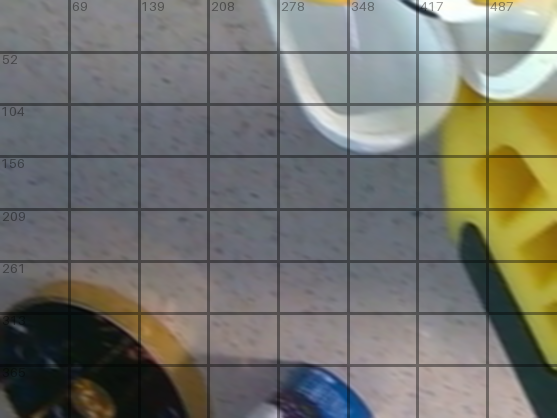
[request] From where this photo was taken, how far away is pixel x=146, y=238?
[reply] 49.7 centimetres.
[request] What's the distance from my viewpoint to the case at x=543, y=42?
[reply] 9.7 centimetres.
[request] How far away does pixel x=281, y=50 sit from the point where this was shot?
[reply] 10.9 centimetres.
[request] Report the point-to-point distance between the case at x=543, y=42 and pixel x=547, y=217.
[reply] 2.6 centimetres.
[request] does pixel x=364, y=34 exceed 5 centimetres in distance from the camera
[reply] Yes.
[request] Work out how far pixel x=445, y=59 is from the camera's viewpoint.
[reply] 10.4 centimetres.
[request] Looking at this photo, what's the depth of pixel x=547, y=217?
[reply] 11.1 centimetres.
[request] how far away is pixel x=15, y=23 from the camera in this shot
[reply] 47.6 centimetres.
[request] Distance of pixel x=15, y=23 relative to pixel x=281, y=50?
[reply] 40.1 centimetres.
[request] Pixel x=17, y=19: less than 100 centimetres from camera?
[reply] Yes.
